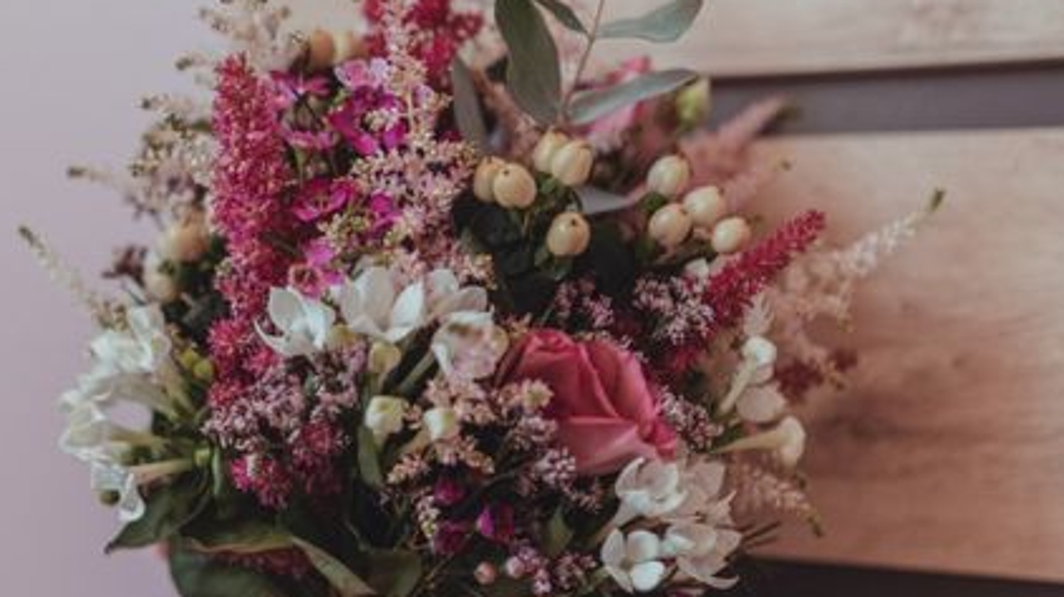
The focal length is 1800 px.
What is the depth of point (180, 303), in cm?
71.7
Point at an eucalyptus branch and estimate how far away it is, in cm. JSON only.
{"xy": [588, 46], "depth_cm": 66.9}
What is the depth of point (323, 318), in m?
0.61
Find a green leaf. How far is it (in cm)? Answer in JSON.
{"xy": [530, 56], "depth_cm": 66.2}
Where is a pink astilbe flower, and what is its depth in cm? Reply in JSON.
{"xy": [248, 205], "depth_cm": 62.7}
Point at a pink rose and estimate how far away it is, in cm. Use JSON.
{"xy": [593, 399], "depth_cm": 61.0}
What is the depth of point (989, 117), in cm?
77.2
